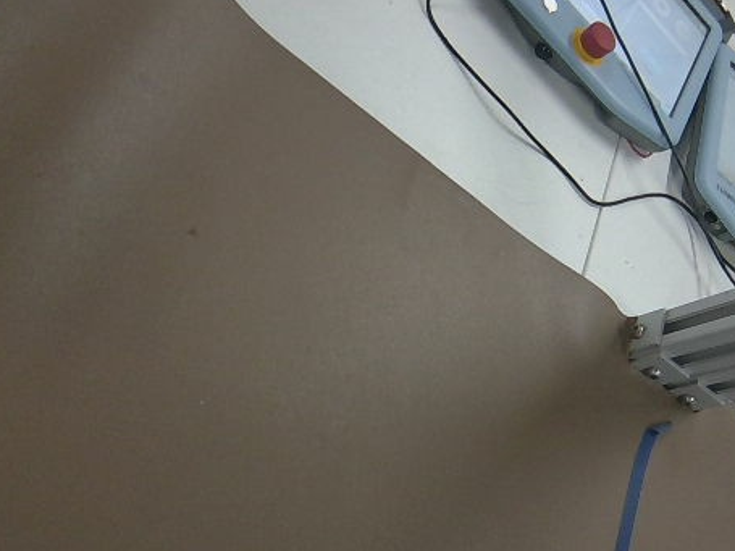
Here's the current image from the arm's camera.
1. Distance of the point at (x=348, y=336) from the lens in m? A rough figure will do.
0.35m
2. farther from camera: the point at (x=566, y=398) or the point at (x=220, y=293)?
the point at (x=566, y=398)
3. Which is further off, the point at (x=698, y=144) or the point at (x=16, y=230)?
the point at (x=698, y=144)
